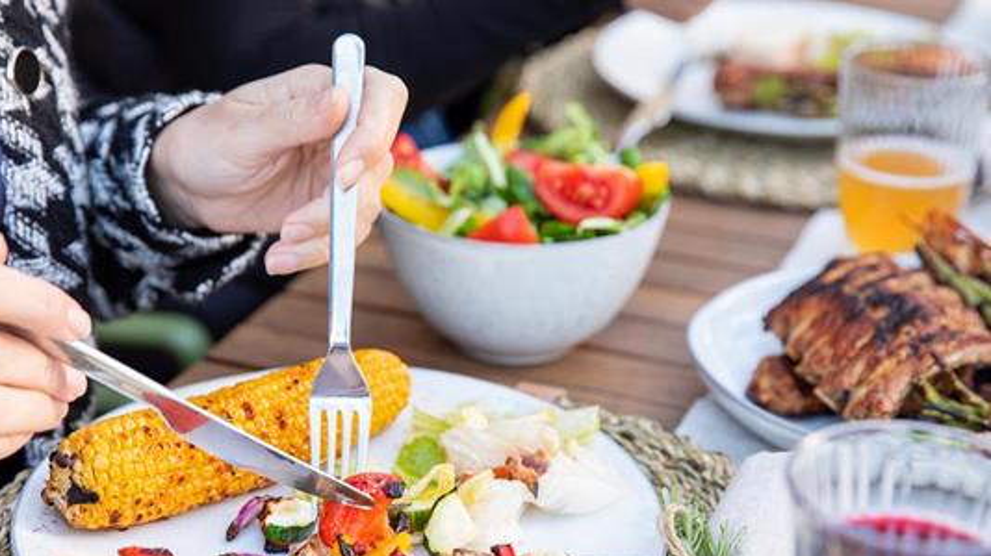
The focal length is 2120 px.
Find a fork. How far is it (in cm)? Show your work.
Pixel: (340, 360)
Opposite edges: (336, 475), (347, 34)
Apparent size = √((347 - 336)² + (475 - 34)²) = 441 px
True size ≈ 19.6 cm
Distance = focal length · true size / apparent size = 2120 · 19.6 / 441 = 94.2 cm
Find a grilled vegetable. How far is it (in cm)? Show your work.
Pixel: (186, 473)
Opposite edges: (45, 499), (409, 373)
Apparent size = √((409 - 45)² + (499 - 373)²) = 385 px
True size ≈ 16.5 cm
Distance = focal length · true size / apparent size = 2120 · 16.5 / 385 = 90.9 cm
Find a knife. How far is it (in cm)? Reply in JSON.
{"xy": [171, 406], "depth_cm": 83.0}
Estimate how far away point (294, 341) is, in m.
1.16
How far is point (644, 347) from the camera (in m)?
1.16
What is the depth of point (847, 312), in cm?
102.4
